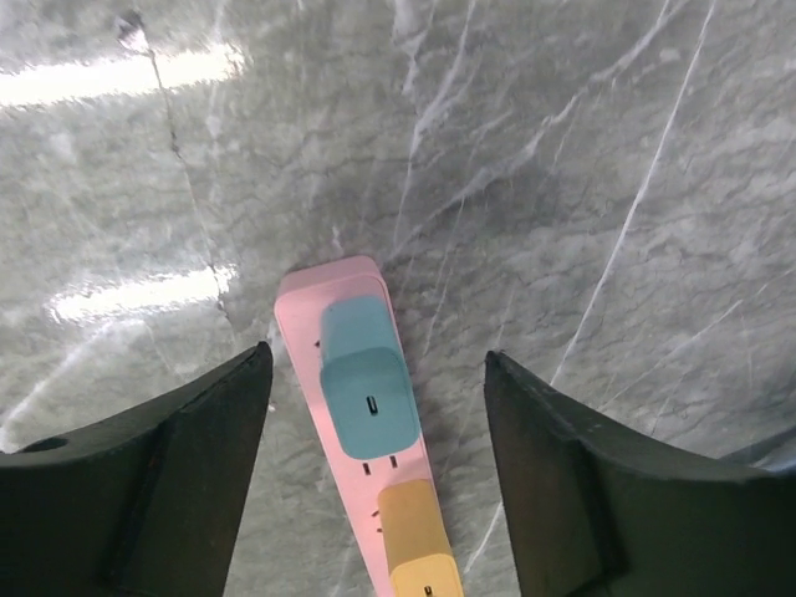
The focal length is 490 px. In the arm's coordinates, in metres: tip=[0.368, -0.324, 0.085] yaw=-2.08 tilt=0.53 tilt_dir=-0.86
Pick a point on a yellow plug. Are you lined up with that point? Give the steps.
Yellow plug: at (421, 562)
Going straight down, the gripper lands at: (373, 347)
Gap right in the image ≈ 0.018 m
Gap up in the image ≈ -0.095 m
Image right, in the arm's axes = (cos(yaw), sin(yaw)) = (cos(-2.08), sin(-2.08)) = (-0.487, -0.873)
Image up, in the arm's axes = (-sin(yaw), cos(yaw)) = (0.873, -0.487)
Move = gap right · image right + gap up · image up = 0.018 · (-0.487, -0.873) + (-0.095) · (0.873, -0.487) = (-0.092, 0.031) m
Target = tip + move = (0.368, -0.324) + (-0.092, 0.031) = (0.276, -0.293) m
Distance to move = √((-0.092)² + 0.031²) = 0.097 m
Lined up (within 0.02 m)? 0.097 ≥ 0.02, so no
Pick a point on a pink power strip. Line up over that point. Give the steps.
Pink power strip: at (307, 291)
Going straight down, the gripper lands at: (373, 347)
Gap right in the image ≈ -0.020 m
Gap up in the image ≈ 0.007 m
Image right, in the arm's axes = (cos(yaw), sin(yaw)) = (cos(-2.08), sin(-2.08)) = (-0.487, -0.873)
Image up, in the arm's axes = (-sin(yaw), cos(yaw)) = (0.873, -0.487)
Move = gap right · image right + gap up · image up = -0.020 · (-0.487, -0.873) + 0.007 · (0.873, -0.487) = (0.016, 0.014) m
Target = tip + move = (0.368, -0.324) + (0.016, 0.014) = (0.384, -0.310) m
Distance to move = √(0.016² + 0.014²) = 0.021 m
Lined up already (within 0.02 m)? 0.021 ≥ 0.02, so no
